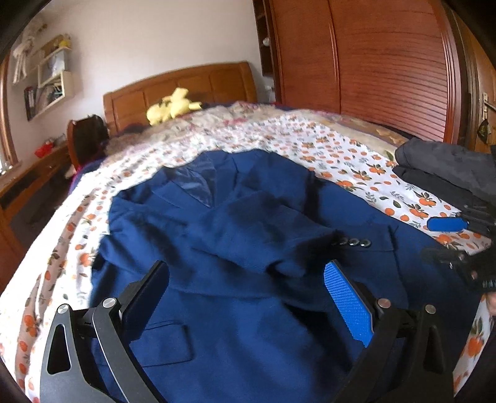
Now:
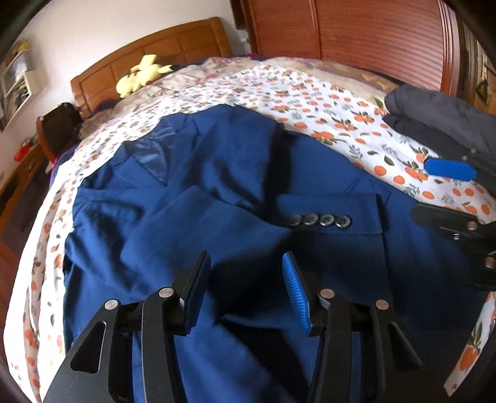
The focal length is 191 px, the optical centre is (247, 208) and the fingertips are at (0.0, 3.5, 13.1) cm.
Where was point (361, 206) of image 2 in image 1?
[377, 233]
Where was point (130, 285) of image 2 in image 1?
[187, 281]
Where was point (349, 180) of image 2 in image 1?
[367, 216]
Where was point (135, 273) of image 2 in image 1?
[190, 271]
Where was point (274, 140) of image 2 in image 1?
[309, 185]
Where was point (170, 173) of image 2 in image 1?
[216, 202]
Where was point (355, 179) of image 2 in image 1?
[371, 215]
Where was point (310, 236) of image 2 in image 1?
[343, 252]
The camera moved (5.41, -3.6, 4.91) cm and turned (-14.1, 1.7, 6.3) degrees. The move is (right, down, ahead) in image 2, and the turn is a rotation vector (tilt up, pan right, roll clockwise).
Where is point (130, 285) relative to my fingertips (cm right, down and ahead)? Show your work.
In image 1: (187, 281)
Lens distortion: too large to triangulate
Estimated depth ≈ 15.5 cm
Right of the camera ≈ -11.8 cm
Down from the camera ≈ 7.7 cm
From the fingertips = (right, down, depth) − fingertips = (-11.8, 7.7, 15.5) − (0.0, 3.5, 13.1) = (-11.8, 4.2, 2.4) cm
If I closed now, would that point be between the fingertips? no
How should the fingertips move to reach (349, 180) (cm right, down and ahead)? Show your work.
In image 1: (367, 216)
Lens distortion: too large to triangulate
Estimated depth ≈ 20.1 cm
Right of the camera ≈ 12.1 cm
Down from the camera ≈ -3.3 cm
From the fingertips = (right, down, depth) − fingertips = (12.1, -3.3, 20.1) − (0.0, 3.5, 13.1) = (12.1, -6.8, 7.0) cm
If I closed now, would that point be between the fingertips? no
